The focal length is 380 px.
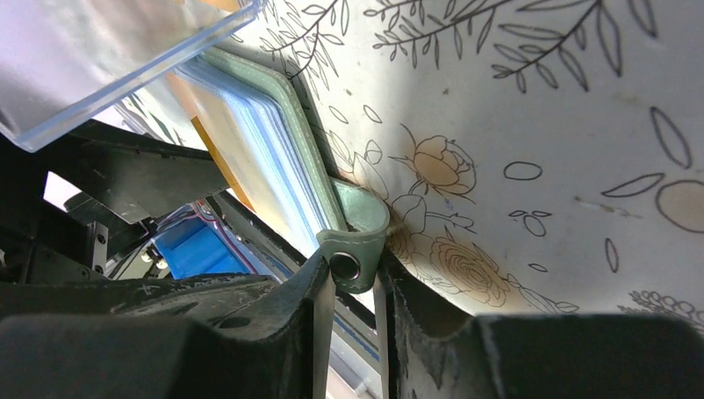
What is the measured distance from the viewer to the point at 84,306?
0.12 m

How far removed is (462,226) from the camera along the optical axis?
0.10 meters

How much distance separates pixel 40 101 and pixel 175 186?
13.8 centimetres

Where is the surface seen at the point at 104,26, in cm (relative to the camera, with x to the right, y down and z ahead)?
(-5.0, -3.5, 7.6)

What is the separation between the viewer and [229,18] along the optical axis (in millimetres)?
93

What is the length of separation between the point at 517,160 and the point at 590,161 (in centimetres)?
1.3

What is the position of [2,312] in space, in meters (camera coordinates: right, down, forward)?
(-0.101, 0.033, 0.110)

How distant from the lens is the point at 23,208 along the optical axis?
15.5 centimetres

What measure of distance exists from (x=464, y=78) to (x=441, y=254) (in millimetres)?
63

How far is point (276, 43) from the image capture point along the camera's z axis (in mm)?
108

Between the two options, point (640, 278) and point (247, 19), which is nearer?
point (640, 278)

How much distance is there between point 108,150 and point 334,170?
115mm

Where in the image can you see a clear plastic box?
(112,58)

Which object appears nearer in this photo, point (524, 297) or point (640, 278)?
point (640, 278)

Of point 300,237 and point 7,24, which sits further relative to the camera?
point 300,237

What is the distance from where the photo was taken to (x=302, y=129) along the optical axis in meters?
0.12

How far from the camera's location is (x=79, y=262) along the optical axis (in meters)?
0.19

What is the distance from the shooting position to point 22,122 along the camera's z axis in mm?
70
